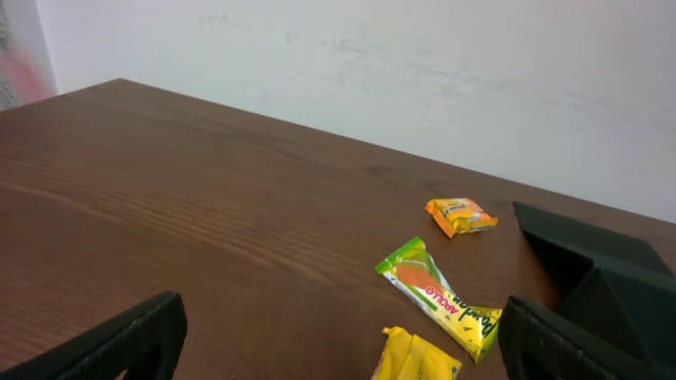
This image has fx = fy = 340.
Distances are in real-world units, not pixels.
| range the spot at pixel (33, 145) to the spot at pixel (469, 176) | 63 cm |
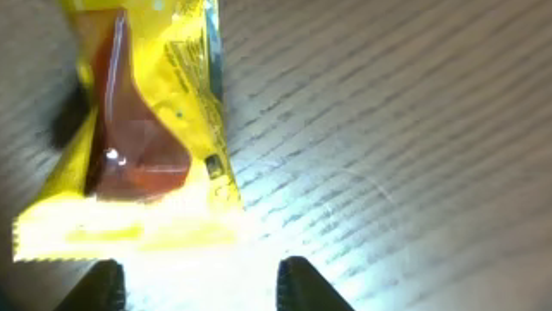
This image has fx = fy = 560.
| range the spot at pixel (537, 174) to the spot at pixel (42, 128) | 14 cm |
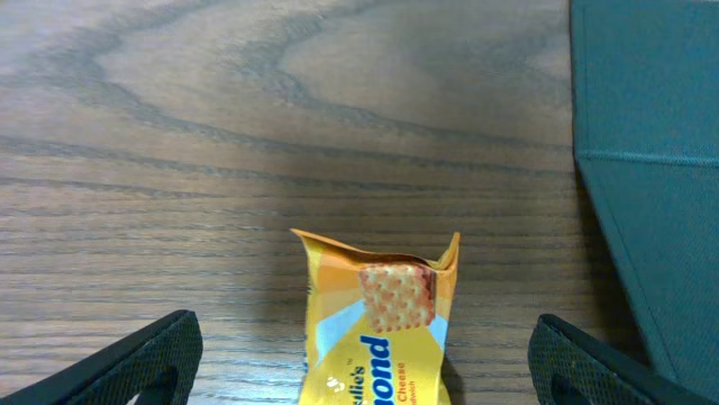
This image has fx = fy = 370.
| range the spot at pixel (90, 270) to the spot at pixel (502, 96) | 19 cm |
